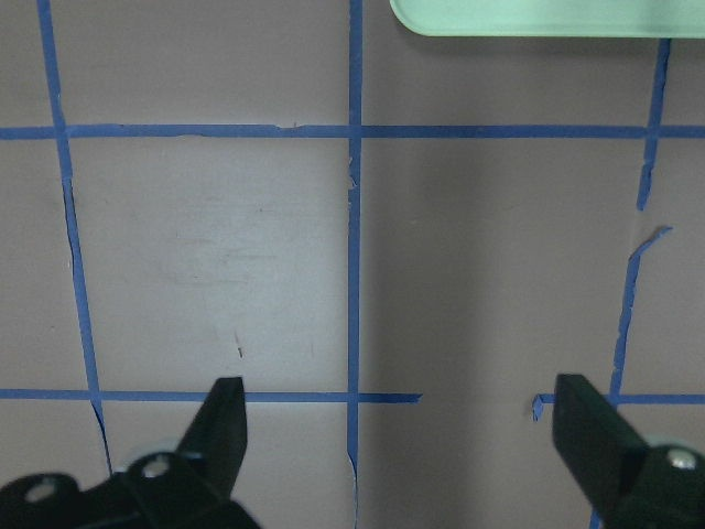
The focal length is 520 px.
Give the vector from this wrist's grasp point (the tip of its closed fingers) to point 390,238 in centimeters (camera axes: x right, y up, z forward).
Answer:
(1.3, 5.9, 27.6)

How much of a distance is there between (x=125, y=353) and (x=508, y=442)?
363 millimetres

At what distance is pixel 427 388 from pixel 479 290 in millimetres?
103

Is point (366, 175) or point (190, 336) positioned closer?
point (366, 175)

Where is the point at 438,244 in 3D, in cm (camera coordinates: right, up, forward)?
(6.6, 1.6, 43.7)

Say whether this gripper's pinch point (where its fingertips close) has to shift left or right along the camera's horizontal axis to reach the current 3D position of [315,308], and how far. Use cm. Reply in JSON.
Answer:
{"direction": "left", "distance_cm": 5.2}

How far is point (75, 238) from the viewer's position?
437 millimetres

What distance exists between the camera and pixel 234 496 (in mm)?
504

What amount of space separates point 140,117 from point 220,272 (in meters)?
0.140

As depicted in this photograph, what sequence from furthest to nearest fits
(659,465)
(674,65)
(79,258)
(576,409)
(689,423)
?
(689,423), (79,258), (674,65), (576,409), (659,465)

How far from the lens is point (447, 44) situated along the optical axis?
396 mm

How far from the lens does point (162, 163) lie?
0.420 meters

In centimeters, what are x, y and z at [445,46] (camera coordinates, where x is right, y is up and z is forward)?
(6.5, 16.6, 39.7)

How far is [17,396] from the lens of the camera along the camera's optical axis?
477 mm

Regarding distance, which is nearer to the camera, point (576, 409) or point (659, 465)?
point (659, 465)

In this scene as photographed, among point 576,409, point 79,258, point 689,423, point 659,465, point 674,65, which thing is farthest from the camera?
point 689,423

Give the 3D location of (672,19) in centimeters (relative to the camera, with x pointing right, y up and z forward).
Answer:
(23.4, 18.4, 38.7)

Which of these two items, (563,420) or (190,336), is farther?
(190,336)

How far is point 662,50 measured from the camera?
39.6cm

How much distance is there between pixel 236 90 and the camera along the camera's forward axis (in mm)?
406

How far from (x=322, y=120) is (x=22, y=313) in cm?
31.5

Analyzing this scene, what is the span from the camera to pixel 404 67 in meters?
0.401

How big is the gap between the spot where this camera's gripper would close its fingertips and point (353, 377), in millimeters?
317

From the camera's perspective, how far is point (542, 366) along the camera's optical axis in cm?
46.5

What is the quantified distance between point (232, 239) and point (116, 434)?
8.90 inches

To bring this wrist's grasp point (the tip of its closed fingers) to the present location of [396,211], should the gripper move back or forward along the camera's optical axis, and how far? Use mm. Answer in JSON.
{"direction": "forward", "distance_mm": 271}

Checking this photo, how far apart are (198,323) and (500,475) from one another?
318mm
